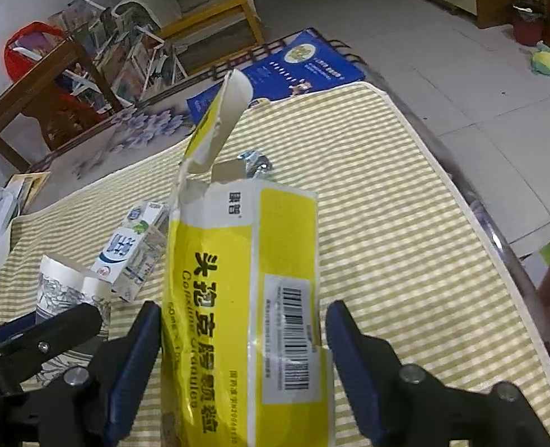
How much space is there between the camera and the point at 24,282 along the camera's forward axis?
41.7cm

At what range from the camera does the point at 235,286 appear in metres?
0.110

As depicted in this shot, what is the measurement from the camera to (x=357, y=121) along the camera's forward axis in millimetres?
394

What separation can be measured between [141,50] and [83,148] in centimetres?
109.5

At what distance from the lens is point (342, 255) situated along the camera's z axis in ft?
0.978

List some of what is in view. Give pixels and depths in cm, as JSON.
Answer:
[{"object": "torn yellow medicine box", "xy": [247, 345], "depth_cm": 10.4}]

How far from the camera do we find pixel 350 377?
89 mm

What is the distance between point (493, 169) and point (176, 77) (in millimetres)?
1544

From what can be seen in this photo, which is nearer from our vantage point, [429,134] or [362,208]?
[362,208]

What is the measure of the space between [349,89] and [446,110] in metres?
1.266

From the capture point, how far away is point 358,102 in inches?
16.37

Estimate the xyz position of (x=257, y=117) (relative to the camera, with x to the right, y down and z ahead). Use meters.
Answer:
(-0.022, -0.143, 0.450)

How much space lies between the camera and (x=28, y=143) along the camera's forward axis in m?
0.812

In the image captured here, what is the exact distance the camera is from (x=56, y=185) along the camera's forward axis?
58.0 centimetres

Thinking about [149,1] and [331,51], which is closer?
[331,51]

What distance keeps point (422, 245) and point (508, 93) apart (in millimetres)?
1654

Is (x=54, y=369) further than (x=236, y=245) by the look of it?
Yes

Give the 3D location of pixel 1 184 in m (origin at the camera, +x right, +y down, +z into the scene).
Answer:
(-0.748, -0.109, 0.725)
